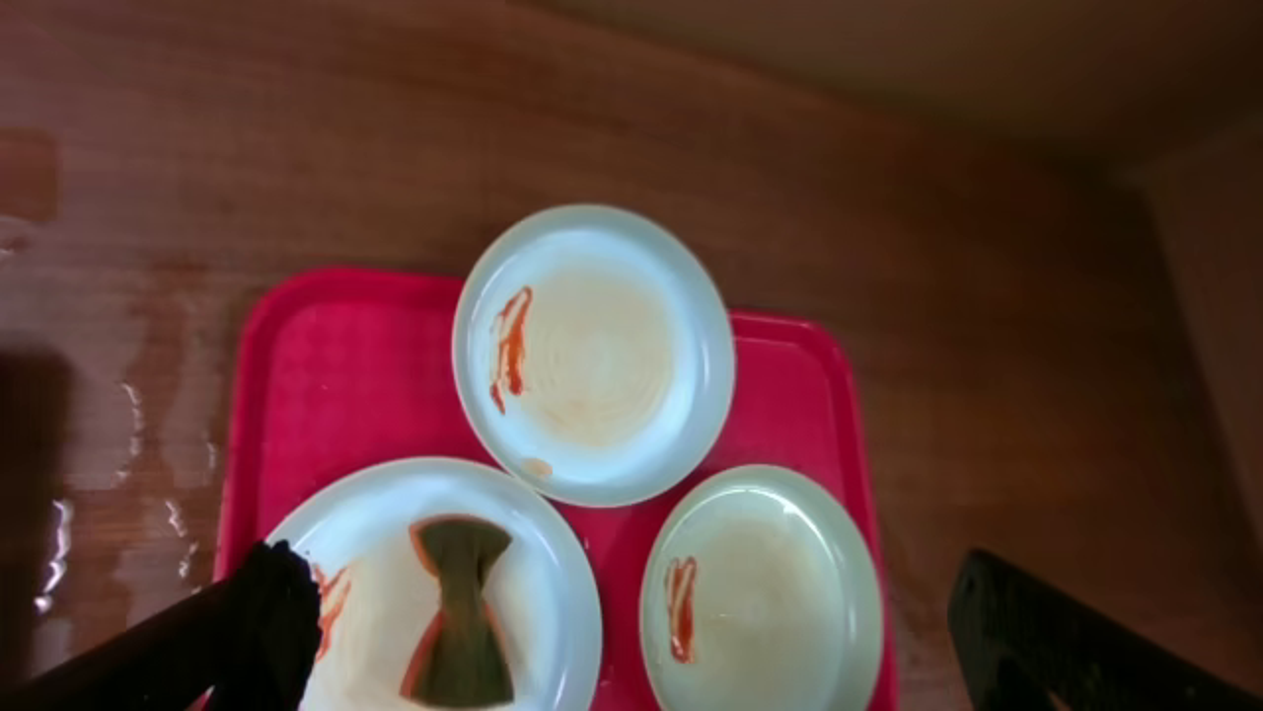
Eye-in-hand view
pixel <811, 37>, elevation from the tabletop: 4.3 centimetres
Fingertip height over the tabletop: 28.5 centimetres
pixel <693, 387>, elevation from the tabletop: 1.6 centimetres
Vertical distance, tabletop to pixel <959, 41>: 8.6 centimetres
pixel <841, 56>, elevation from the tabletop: 3.4 centimetres
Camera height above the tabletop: 37.8 centimetres
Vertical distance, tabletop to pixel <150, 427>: 0.0 centimetres
